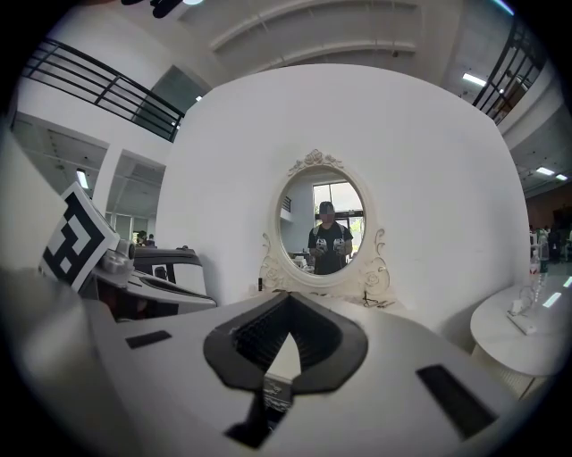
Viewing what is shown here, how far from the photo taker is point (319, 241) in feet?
2.144

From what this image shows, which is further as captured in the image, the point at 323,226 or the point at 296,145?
the point at 296,145

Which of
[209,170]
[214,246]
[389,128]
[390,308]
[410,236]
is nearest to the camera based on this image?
[390,308]

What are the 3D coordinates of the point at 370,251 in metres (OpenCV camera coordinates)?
(0.359, 0.104, 0.544)

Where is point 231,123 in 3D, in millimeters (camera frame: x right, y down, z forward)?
(-530, -962, 1006)

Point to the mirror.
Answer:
(328, 223)

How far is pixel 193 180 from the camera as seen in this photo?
44.11 inches

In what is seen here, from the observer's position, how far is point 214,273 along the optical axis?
879mm

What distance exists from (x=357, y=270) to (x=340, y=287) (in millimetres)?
108

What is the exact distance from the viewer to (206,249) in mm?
935

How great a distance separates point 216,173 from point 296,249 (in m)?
0.882

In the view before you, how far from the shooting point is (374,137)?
0.572m

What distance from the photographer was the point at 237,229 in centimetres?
82.6

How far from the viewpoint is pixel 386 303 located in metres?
0.441

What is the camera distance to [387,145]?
545mm

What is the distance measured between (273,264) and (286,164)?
0.568 meters

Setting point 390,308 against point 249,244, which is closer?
point 390,308

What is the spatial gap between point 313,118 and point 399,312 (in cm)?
109.8
